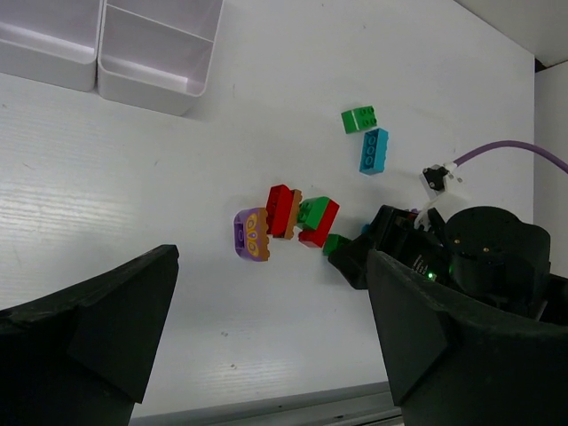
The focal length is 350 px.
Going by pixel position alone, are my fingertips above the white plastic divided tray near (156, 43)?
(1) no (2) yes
(1)
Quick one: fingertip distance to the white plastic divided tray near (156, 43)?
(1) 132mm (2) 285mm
(2)
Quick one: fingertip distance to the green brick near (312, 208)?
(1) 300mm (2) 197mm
(1)
